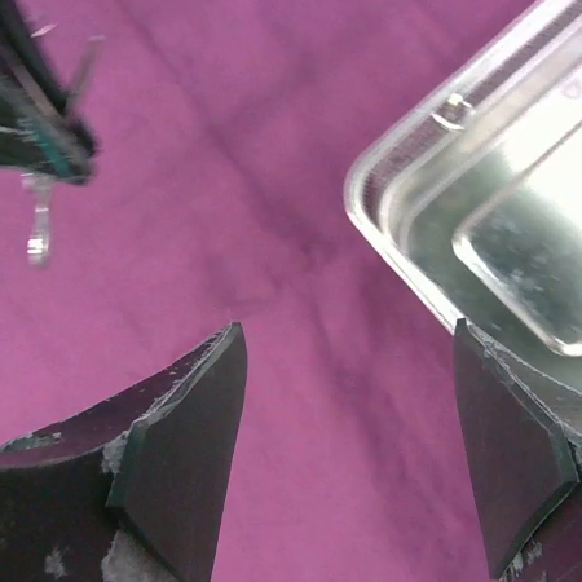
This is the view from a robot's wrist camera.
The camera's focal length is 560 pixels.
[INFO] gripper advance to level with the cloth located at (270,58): 10.4 inches.
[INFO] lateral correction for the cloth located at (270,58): Left 2.1 inches.
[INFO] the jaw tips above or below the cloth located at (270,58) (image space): Below.
